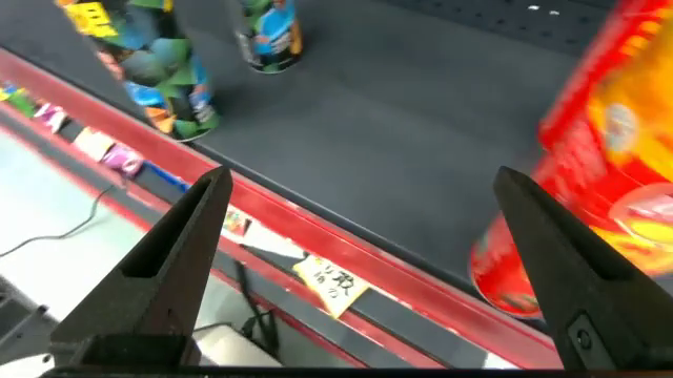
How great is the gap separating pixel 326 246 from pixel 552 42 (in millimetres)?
334

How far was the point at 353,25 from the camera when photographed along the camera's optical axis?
417 mm

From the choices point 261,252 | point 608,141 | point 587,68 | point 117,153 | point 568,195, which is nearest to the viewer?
point 608,141

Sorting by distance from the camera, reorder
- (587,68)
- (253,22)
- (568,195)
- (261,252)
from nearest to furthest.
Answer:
1. (568,195)
2. (587,68)
3. (253,22)
4. (261,252)

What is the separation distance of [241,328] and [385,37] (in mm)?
1052

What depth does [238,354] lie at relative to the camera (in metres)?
0.906

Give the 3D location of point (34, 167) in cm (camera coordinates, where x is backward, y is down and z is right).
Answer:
(-154.1, -10.5, -133.4)

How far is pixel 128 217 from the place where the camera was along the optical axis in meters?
1.300

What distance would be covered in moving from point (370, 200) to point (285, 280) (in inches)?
18.72

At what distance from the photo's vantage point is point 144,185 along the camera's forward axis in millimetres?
830

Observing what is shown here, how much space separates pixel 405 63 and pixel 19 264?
1.694 metres

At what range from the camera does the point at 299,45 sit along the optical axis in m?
0.373

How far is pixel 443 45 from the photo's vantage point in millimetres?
391

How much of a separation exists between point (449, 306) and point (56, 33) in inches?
22.61

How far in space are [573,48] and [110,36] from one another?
435 mm

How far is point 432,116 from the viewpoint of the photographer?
1.112 feet

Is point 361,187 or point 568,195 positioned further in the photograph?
point 361,187

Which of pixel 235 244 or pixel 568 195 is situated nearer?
pixel 568 195

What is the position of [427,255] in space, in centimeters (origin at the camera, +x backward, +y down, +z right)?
(-26.6, 5.0, 7.2)

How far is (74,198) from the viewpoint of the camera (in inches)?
56.99

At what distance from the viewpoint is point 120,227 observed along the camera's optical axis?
4.512 feet

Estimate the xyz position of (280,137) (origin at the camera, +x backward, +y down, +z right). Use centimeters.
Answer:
(-33.6, -5.2, -5.2)

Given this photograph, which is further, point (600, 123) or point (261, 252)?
point (261, 252)
